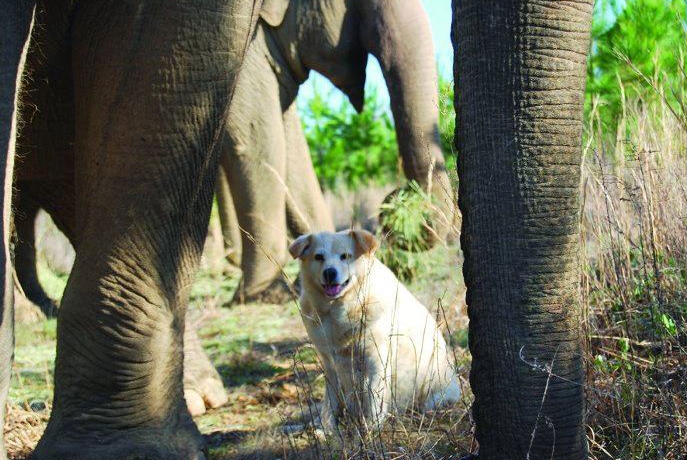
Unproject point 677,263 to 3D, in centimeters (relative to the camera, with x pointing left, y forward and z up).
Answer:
(-120, 407, -12)

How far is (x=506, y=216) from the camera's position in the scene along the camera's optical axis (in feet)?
8.03

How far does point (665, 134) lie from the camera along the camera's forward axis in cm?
438

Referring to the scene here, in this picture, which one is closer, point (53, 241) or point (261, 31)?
point (261, 31)

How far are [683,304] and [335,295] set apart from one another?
4.37 feet

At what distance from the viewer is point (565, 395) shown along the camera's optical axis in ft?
8.19

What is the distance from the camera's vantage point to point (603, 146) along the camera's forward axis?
4.70 metres

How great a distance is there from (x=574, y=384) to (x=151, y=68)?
1524mm

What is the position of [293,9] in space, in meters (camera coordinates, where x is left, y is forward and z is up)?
(0.34, 7.62, 1.49)

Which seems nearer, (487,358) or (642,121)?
(487,358)

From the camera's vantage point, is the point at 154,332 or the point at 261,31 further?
the point at 261,31

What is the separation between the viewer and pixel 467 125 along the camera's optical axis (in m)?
2.53

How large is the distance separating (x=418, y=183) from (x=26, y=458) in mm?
3594

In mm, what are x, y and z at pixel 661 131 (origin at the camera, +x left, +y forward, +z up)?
(-1332, 4726, 413)

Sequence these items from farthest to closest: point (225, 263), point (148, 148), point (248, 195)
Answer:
1. point (225, 263)
2. point (248, 195)
3. point (148, 148)

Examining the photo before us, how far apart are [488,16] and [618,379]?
1.61 metres

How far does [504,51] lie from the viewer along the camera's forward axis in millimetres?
2442

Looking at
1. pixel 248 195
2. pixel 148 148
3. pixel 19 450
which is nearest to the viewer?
pixel 148 148

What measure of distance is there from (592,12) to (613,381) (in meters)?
1.44

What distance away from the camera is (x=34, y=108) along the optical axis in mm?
3860

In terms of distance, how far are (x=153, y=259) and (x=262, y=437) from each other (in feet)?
3.19

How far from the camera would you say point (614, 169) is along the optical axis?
14.1ft

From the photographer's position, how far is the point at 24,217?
545 centimetres
